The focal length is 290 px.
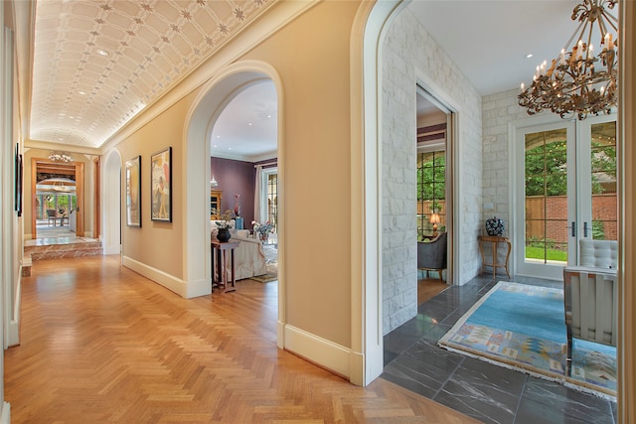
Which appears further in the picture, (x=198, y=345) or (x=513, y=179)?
(x=513, y=179)

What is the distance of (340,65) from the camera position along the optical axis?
7.14ft

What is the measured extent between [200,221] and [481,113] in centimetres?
567

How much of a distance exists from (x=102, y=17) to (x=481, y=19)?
426cm

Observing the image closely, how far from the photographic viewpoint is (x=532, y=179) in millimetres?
5328

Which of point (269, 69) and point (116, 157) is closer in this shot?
point (269, 69)

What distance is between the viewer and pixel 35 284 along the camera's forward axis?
16.0ft

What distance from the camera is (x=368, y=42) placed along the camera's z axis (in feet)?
6.73

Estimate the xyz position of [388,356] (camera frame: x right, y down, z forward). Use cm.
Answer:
(59, 123, 245)

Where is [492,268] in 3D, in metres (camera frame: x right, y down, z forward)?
(3.44, 1.12, 5.69)

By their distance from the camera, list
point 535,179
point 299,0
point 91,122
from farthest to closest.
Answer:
point 91,122 → point 535,179 → point 299,0

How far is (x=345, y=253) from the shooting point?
2.14 meters

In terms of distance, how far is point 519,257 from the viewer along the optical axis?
17.9ft

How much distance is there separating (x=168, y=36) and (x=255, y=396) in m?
3.72

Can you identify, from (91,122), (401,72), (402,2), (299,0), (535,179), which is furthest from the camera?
(91,122)

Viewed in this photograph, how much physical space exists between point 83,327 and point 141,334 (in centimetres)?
74

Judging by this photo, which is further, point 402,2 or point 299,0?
point 299,0

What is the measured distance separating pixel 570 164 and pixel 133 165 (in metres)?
7.93

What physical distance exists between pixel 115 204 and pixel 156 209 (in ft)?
14.6

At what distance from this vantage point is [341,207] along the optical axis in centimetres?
217

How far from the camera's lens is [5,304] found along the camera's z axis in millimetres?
2453

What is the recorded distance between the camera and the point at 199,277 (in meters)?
4.21

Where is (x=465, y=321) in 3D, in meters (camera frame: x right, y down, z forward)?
(1.62, 1.20, 3.17)
